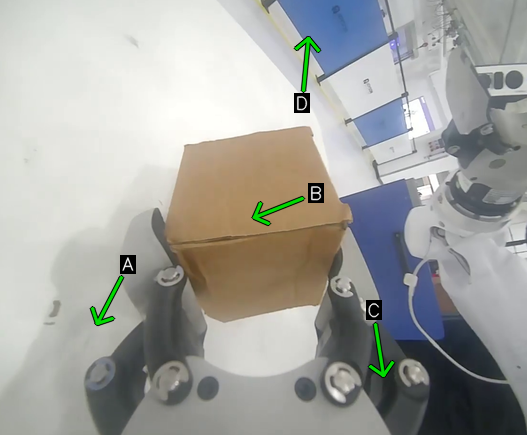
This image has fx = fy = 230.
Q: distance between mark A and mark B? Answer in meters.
0.10 m
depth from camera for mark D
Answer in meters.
3.00 m
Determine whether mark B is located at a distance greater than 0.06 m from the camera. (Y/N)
Y
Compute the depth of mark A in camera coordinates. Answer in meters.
0.11 m
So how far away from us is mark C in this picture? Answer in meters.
0.07 m
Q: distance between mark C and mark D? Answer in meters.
3.80 m
